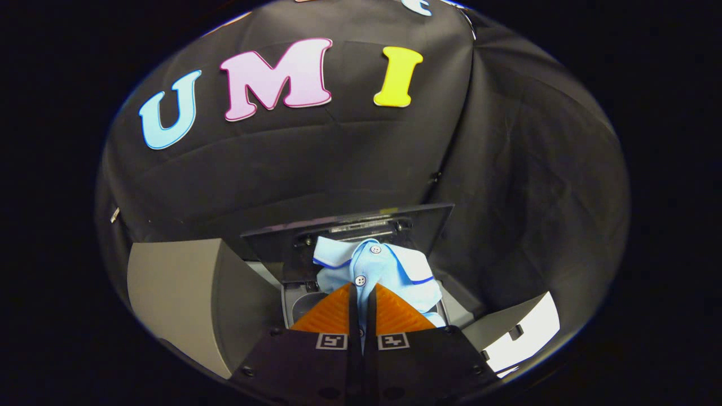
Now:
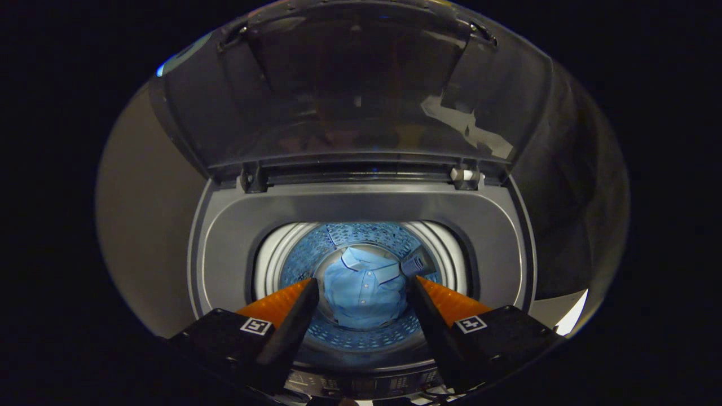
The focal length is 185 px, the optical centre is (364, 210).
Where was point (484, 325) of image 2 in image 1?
on the gripper
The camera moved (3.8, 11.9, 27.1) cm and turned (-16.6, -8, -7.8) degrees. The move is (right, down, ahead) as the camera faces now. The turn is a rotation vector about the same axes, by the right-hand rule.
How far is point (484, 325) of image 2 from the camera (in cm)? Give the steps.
Same point in image 1: it moves with the camera, so can't triangulate
Estimated depth ~ 6.1 cm
